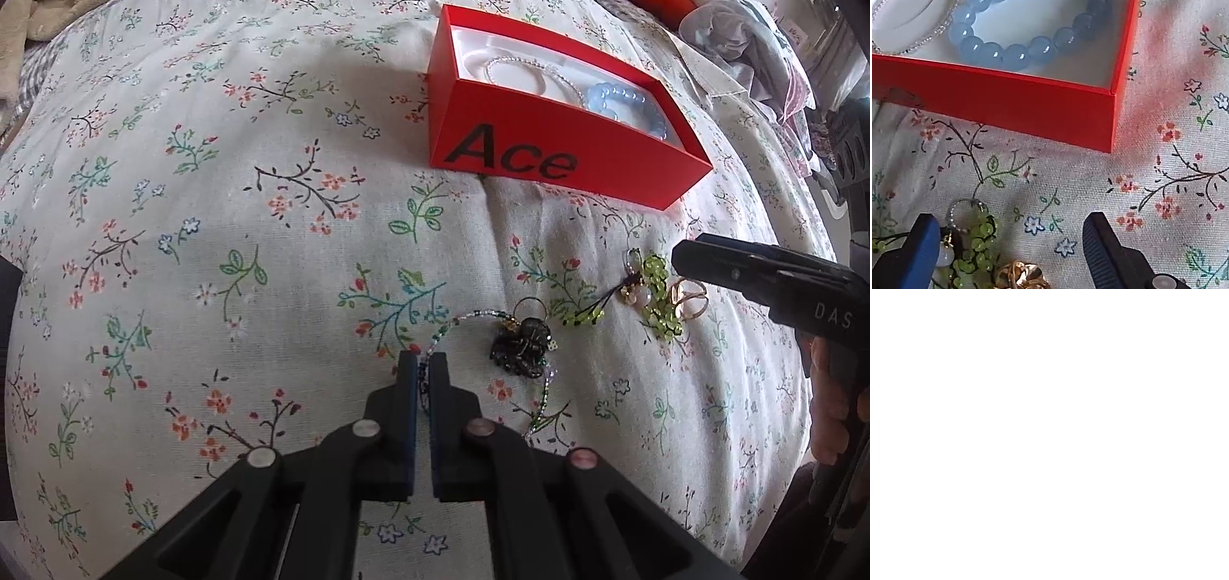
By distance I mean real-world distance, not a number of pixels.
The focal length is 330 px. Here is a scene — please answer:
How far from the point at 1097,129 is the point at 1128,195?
1.35 inches

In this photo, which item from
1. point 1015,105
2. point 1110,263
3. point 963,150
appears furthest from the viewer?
point 963,150

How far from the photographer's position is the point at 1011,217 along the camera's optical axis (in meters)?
0.150

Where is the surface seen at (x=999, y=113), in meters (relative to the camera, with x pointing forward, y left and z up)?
(0.146, 0.022, 0.014)

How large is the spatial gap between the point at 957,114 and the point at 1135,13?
0.101 m

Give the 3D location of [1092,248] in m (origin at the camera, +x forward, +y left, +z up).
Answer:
(0.108, -0.015, -0.035)

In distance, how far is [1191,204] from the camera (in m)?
0.142

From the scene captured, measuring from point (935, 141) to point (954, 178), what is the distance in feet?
0.078

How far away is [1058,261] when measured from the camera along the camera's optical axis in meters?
0.142

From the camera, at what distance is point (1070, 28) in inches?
5.21

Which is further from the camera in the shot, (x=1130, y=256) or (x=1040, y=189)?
(x=1040, y=189)

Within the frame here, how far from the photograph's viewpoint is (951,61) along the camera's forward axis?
0.468ft

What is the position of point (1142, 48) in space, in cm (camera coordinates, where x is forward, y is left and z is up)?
(17.5, -5.2, 5.2)

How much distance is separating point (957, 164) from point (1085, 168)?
0.062 m

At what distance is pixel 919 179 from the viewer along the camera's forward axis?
0.525ft

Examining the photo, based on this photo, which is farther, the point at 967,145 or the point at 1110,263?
the point at 967,145

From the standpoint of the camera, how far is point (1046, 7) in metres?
0.145

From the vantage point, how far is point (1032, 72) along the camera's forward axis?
0.130m

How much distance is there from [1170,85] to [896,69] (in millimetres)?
132

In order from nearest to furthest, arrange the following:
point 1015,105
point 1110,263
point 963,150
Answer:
1. point 1110,263
2. point 1015,105
3. point 963,150

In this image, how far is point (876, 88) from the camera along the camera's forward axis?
0.168 m

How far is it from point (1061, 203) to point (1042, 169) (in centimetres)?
1.8
